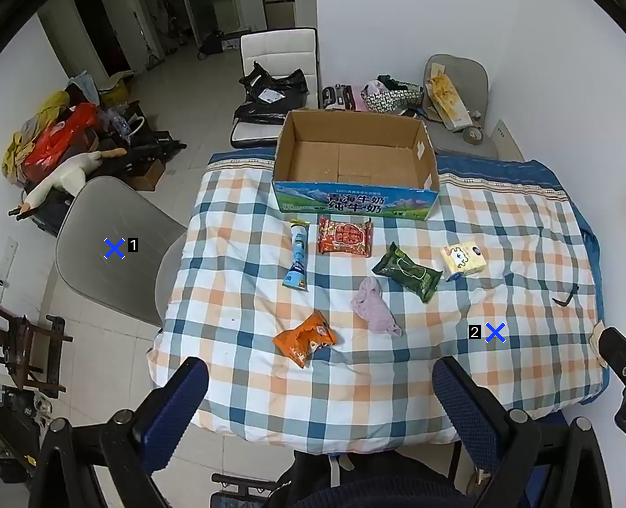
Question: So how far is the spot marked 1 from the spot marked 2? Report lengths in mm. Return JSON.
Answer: {"answer_mm": 1058}

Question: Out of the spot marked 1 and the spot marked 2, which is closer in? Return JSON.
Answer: {"answer": "spot marked 2"}

